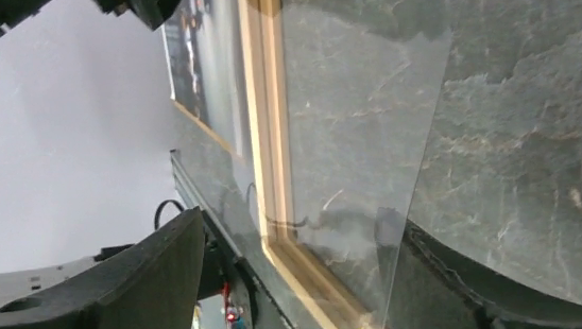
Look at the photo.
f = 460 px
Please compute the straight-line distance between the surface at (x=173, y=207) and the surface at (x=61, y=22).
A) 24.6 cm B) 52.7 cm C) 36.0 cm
C)

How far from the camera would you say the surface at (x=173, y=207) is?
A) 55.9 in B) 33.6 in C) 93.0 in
B)

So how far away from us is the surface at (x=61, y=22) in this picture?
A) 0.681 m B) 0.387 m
A)

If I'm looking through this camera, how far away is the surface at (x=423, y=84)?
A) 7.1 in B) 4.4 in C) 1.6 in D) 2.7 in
A)

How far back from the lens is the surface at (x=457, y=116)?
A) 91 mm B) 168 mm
B)

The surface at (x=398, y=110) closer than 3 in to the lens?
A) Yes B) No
B)

